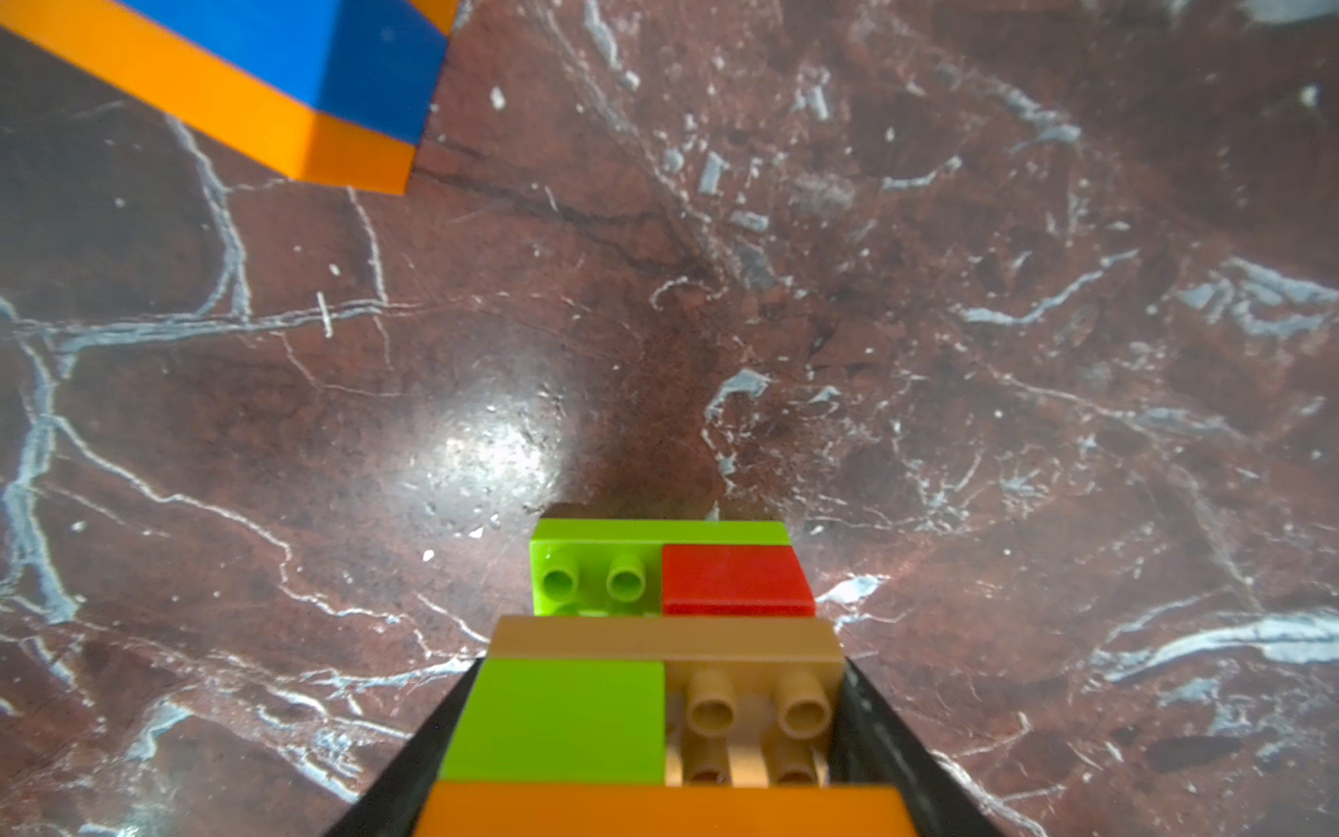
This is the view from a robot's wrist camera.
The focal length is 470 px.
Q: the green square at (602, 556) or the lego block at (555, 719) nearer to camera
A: The lego block
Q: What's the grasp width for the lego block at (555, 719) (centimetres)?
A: About 1.7 centimeters
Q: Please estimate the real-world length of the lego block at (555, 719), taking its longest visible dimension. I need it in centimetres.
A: About 3.2 centimeters
